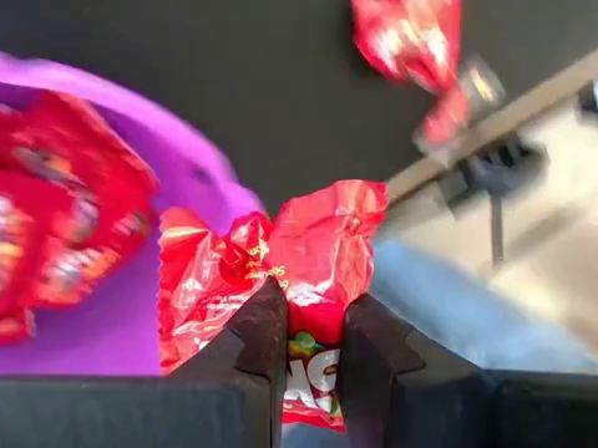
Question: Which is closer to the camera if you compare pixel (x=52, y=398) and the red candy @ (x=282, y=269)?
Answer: pixel (x=52, y=398)

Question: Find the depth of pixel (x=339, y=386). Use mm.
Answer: 89

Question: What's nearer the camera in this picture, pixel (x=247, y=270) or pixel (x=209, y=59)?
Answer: pixel (x=247, y=270)

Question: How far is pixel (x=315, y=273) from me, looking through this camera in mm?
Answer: 89

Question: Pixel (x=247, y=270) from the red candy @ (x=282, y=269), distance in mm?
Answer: 13

